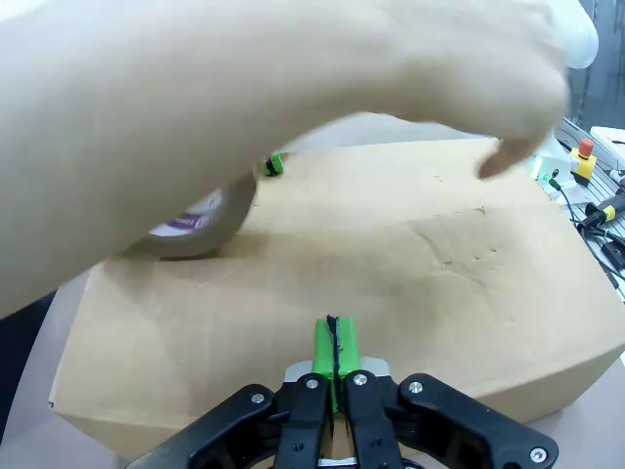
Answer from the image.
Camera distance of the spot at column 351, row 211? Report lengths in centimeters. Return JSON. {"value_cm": 24.7}
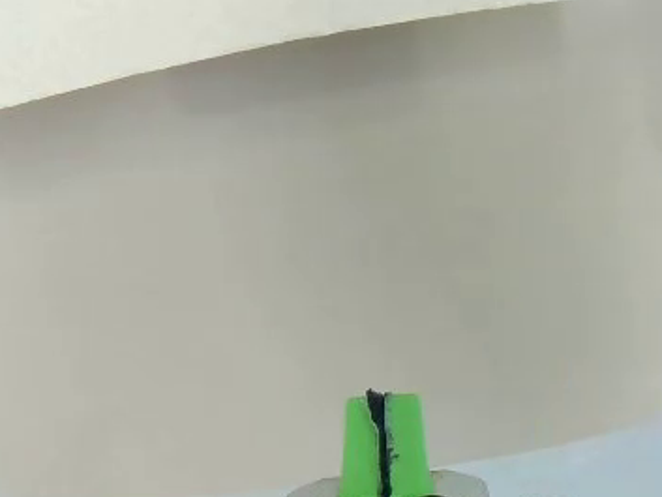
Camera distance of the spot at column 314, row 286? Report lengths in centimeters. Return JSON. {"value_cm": 44.4}
